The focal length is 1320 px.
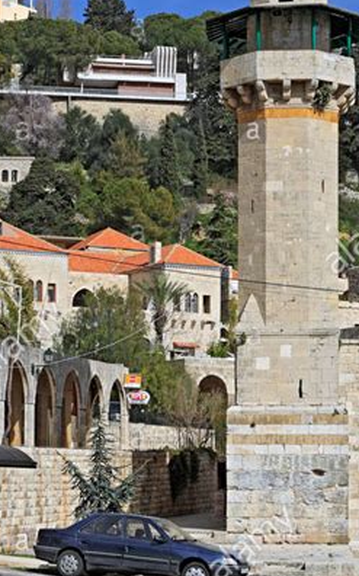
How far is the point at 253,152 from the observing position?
33560 millimetres

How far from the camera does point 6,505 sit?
3185 cm

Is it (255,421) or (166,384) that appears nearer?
(255,421)

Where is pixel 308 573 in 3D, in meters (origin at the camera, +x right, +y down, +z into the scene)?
(2.69, 5.92, 27.19)

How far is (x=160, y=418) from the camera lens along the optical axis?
194 ft

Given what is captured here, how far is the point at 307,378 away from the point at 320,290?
2.21 metres

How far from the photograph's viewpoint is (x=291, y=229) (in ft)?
108

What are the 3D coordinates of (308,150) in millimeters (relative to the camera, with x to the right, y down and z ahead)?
(3198, -3390, 33179)

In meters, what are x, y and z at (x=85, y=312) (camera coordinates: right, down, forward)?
(-5.10, 1.29, 71.22)

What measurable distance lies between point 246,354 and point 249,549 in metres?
5.10

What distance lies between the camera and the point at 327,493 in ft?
104

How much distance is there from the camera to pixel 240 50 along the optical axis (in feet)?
116

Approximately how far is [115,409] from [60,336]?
17.4 m

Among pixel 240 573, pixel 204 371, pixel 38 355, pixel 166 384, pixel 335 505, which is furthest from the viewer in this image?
pixel 204 371

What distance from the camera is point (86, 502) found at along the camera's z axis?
111 feet

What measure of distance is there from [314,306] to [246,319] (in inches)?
67.4

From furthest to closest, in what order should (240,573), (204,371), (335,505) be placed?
(204,371)
(335,505)
(240,573)

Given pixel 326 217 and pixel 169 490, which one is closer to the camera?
pixel 326 217

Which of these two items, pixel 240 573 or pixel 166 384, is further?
pixel 166 384

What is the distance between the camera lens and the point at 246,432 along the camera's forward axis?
3222cm

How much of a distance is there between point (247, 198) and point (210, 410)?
26.4 m

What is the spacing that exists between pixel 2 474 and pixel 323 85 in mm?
12495

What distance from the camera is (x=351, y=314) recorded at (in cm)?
7555
